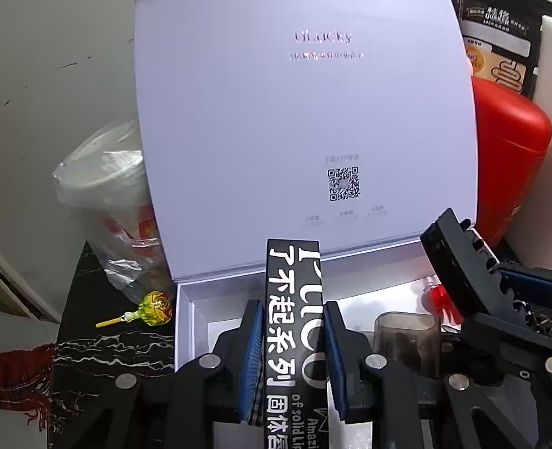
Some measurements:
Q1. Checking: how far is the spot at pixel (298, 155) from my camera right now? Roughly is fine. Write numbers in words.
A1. Fifteen centimetres.

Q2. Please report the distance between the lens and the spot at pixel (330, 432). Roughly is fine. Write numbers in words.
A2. Fourteen centimetres.

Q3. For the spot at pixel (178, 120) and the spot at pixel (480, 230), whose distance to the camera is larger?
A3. The spot at pixel (480, 230).

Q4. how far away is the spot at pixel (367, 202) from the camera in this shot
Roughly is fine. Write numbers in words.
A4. Sixteen centimetres.

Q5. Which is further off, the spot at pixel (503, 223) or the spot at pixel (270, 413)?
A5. The spot at pixel (503, 223).

